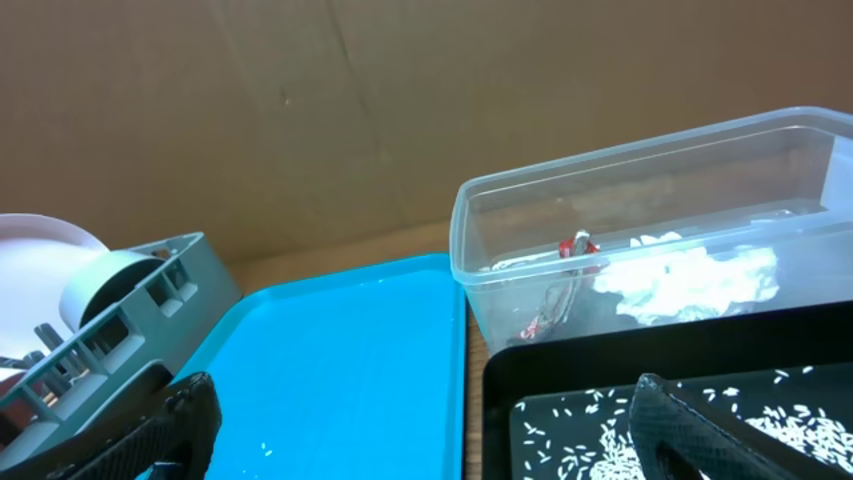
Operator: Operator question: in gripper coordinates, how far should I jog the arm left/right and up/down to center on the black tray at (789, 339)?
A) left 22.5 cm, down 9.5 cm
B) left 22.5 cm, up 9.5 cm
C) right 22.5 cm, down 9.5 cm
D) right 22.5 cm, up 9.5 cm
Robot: C
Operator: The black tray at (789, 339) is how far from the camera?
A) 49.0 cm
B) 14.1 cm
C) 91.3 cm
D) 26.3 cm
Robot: D
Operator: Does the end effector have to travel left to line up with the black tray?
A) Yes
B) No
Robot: B
